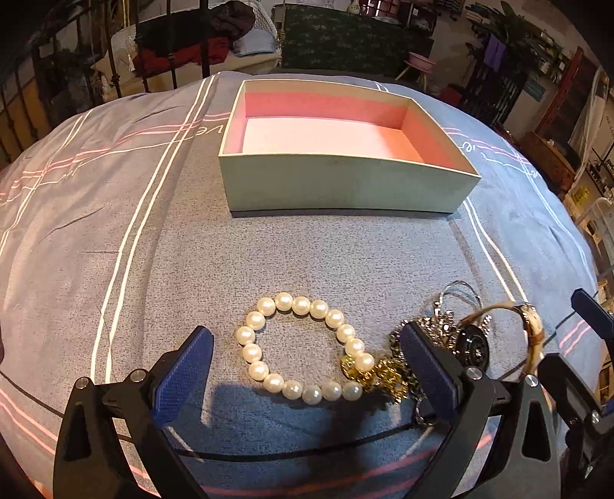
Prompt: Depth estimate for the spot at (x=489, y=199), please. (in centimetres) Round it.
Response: I'd estimate 21 cm.

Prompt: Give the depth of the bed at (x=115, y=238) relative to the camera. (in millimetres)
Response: Depth: 145 mm.

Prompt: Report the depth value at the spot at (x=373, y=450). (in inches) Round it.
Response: About 3 in.

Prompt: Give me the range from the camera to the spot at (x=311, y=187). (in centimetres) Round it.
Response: About 15 cm from the camera.

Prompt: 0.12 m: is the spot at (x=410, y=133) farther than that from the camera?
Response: yep

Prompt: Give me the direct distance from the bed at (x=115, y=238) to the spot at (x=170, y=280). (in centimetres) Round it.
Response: Roughly 8 cm in a straight line.

